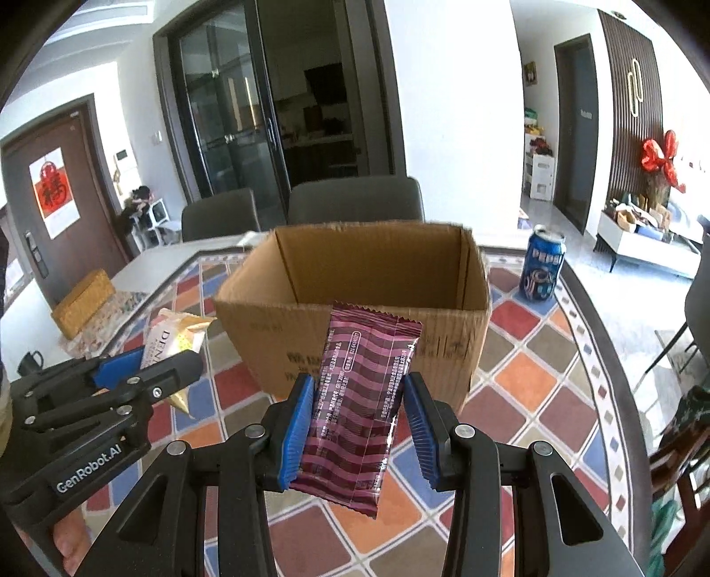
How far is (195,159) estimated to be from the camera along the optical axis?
147.9 centimetres

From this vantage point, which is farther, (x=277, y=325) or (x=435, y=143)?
(x=435, y=143)

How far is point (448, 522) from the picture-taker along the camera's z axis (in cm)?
17.6

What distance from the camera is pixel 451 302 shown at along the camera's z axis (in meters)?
0.332

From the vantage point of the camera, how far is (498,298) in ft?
1.291

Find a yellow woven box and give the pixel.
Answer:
[84,302]

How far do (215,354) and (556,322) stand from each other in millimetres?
523

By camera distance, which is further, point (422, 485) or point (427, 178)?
point (427, 178)

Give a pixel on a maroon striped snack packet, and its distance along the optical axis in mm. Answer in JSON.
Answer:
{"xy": [362, 400], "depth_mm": 113}

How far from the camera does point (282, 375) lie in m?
0.265

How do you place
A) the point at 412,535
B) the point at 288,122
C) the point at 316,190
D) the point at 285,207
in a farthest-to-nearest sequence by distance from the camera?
the point at 288,122, the point at 285,207, the point at 316,190, the point at 412,535

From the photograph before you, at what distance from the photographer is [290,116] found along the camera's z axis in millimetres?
2552

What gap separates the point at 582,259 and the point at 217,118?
2893mm

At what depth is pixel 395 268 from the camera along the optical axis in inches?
12.56

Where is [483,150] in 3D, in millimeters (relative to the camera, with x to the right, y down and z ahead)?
(593, -736, 1048)

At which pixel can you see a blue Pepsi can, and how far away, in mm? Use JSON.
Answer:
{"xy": [541, 264], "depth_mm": 331}

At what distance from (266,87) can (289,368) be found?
1616 mm

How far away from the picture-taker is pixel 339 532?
0.183 metres

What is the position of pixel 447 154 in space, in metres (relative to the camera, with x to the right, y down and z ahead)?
(0.422, -0.720, 1.111)

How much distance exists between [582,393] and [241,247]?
78.6cm
